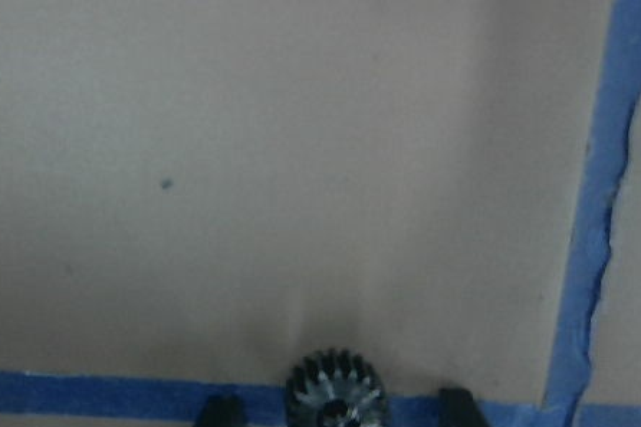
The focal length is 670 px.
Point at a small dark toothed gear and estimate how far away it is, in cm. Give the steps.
Pixel: (337, 403)
Edge pixels: (286, 406), (387, 406)
Apparent span = 387 - 286 = 101 px
Real span ≈ 2.2 cm
Depth = focal length × real span / apparent span = 670 × 2.2 / 101 = 14.6 cm
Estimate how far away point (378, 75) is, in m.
0.138
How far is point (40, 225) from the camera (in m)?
0.143
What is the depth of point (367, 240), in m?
0.145
